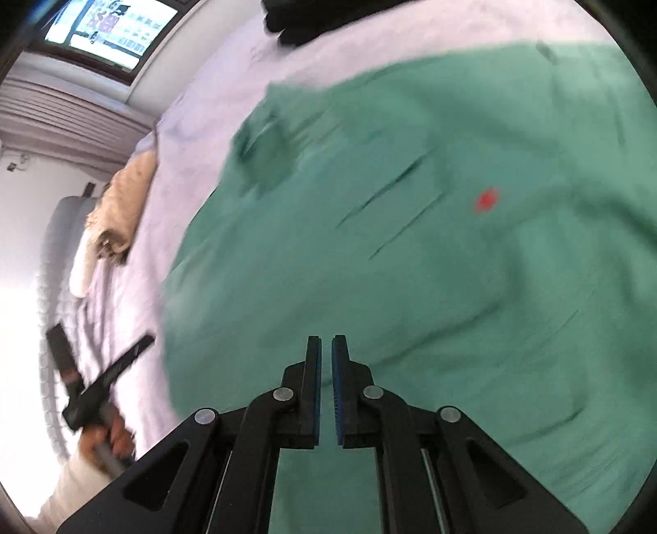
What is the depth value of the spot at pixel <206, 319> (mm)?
242 mm
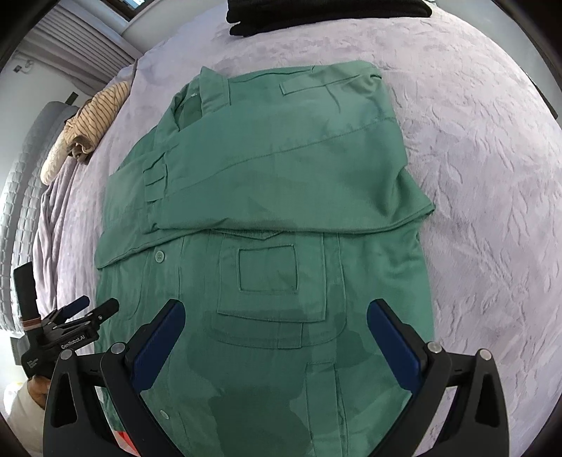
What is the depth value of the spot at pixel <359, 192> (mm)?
162 mm
